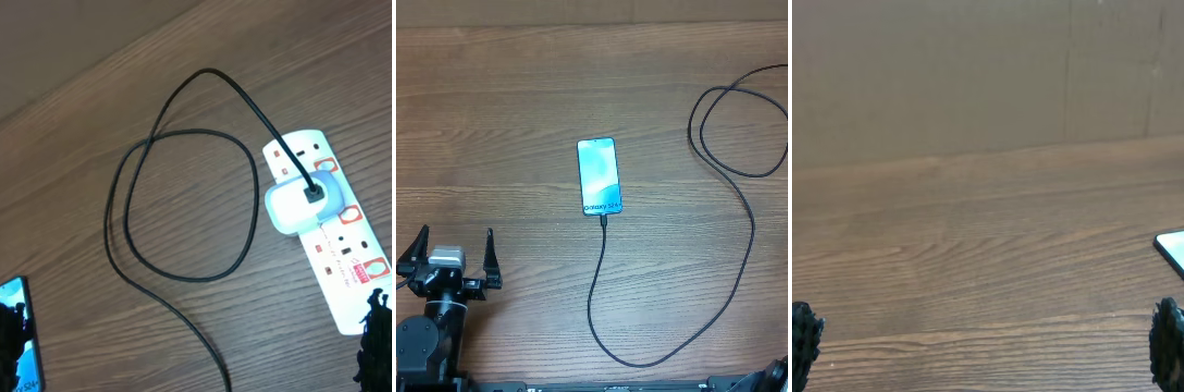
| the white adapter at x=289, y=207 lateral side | right |
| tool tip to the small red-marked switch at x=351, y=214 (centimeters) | 28.8 |
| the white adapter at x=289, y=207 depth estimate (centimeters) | 33.3 |
